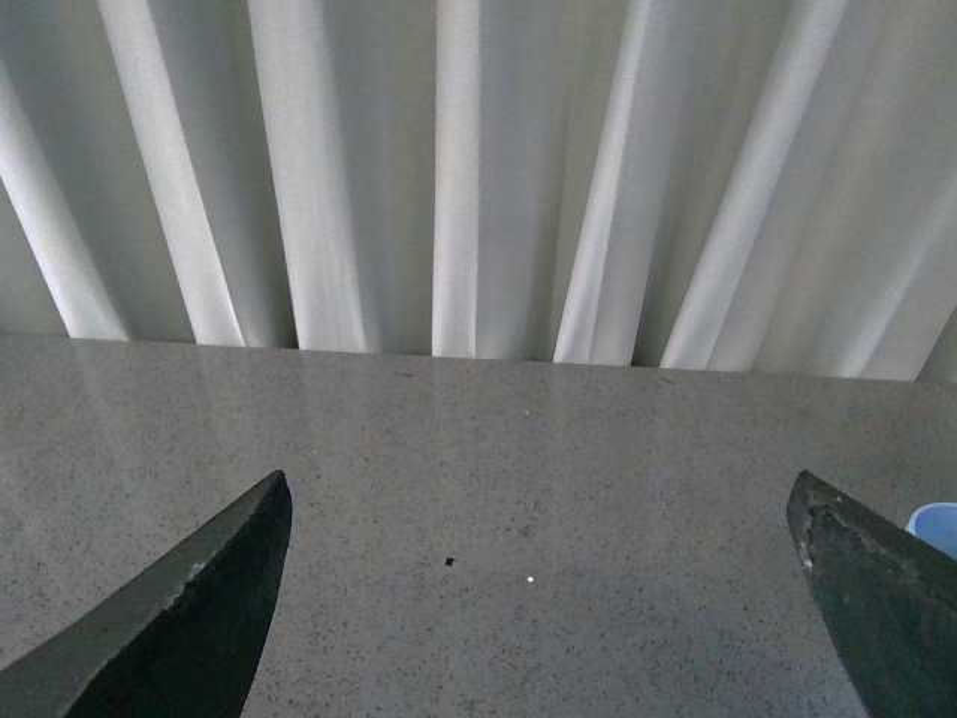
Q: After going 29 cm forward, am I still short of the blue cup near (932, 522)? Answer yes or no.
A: No
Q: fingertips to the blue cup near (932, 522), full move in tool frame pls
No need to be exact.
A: Right: 26 cm, down: 18 cm and forward: 17 cm
